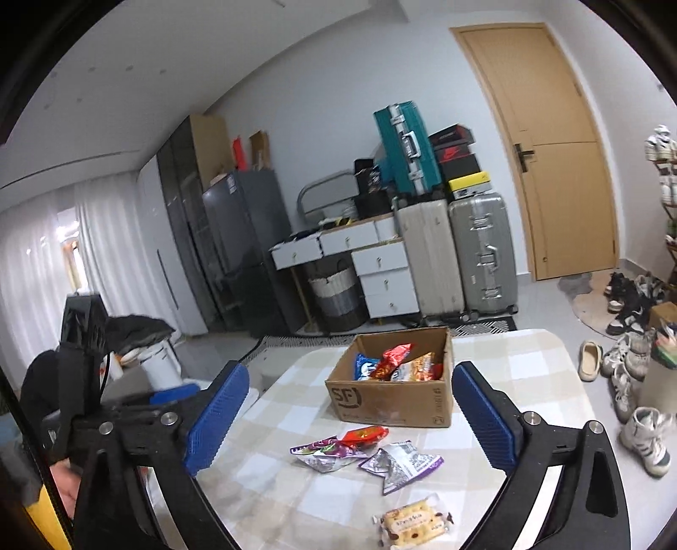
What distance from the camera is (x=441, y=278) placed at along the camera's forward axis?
1746 millimetres

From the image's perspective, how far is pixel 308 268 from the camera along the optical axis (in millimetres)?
2432

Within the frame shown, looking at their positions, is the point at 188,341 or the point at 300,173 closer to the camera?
the point at 300,173

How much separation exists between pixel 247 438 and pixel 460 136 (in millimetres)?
2149

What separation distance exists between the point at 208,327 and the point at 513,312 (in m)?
3.599

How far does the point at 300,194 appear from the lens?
2614mm

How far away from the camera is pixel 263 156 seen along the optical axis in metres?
2.604

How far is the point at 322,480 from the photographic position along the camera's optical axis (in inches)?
13.66

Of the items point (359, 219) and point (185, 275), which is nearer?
point (359, 219)

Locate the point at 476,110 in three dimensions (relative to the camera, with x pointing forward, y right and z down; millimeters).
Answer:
(1763, 1174, -1708)

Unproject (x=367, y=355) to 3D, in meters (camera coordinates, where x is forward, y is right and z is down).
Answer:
(0.587, 0.040, 0.142)

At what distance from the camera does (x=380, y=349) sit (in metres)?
0.575

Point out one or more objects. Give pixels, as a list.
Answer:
- biscuit pack [413, 525]

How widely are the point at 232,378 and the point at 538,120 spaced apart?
2.884 meters

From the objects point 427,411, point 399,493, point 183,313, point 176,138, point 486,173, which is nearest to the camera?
point 399,493

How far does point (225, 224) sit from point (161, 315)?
202.8 centimetres

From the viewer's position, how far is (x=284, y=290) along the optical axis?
8.389 feet

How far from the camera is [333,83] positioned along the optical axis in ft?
6.906
